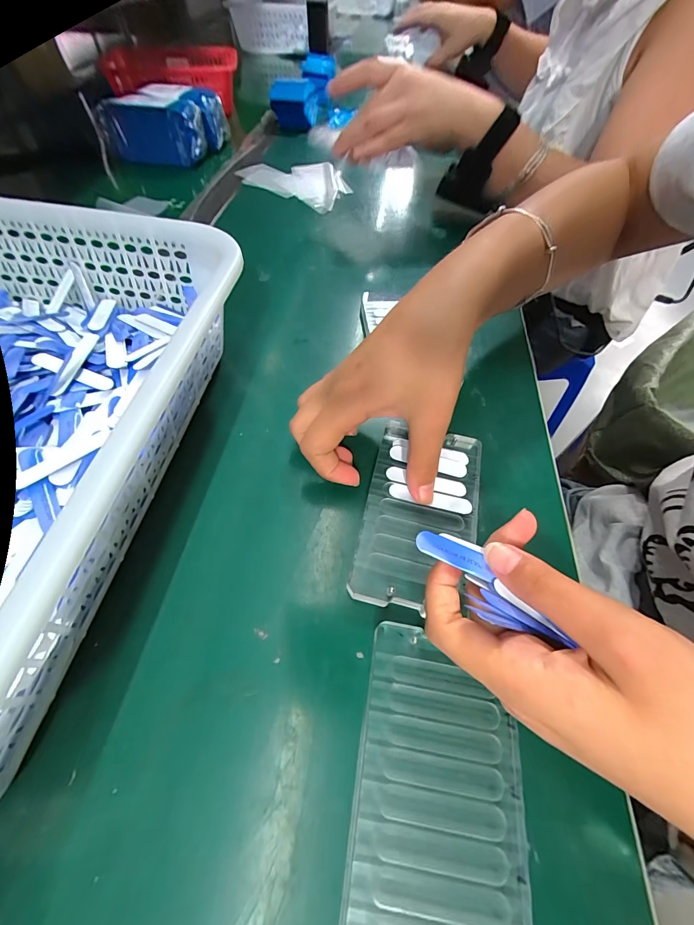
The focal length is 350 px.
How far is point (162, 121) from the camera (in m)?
0.499
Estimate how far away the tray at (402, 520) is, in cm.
22.1
